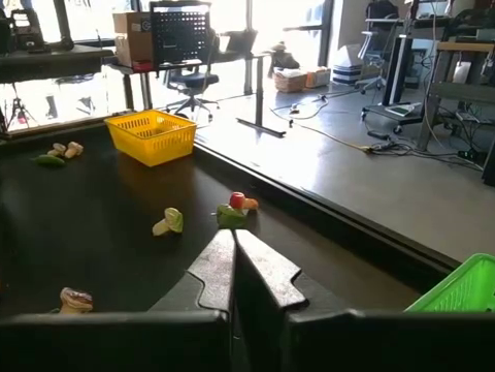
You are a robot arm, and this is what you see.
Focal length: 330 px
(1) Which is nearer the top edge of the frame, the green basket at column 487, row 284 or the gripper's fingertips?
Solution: the gripper's fingertips
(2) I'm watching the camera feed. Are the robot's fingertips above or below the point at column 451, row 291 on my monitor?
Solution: above
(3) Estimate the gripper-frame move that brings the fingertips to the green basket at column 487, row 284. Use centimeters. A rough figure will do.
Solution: right by 20cm, down by 10cm, forward by 11cm
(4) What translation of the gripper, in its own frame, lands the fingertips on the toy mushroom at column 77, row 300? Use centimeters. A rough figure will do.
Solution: left by 12cm, down by 13cm, forward by 13cm
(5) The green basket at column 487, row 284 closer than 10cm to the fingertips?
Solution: nope
